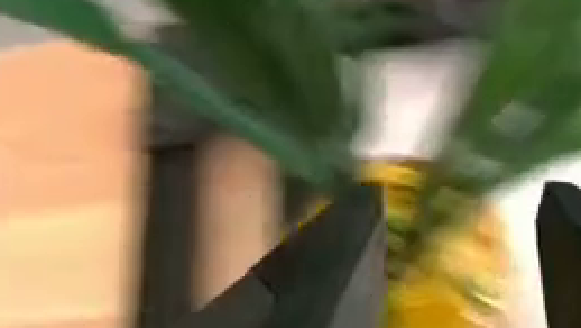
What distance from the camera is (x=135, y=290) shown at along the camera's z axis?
285 millimetres

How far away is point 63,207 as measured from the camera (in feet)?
1.017

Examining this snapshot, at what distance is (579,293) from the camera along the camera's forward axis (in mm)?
84

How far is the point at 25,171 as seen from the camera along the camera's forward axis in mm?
325

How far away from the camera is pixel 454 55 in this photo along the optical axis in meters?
0.310

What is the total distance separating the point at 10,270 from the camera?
1.008 ft

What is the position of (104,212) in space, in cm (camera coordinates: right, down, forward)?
(-7.3, 1.8, 30.2)

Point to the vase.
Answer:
(436,295)

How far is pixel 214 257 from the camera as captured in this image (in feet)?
0.928

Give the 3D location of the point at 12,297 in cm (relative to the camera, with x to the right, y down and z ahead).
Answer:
(-10.7, 5.1, 30.2)

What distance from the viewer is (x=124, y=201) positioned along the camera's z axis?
301 mm

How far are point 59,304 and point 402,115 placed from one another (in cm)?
15.3

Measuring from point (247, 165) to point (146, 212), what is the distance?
0.043m
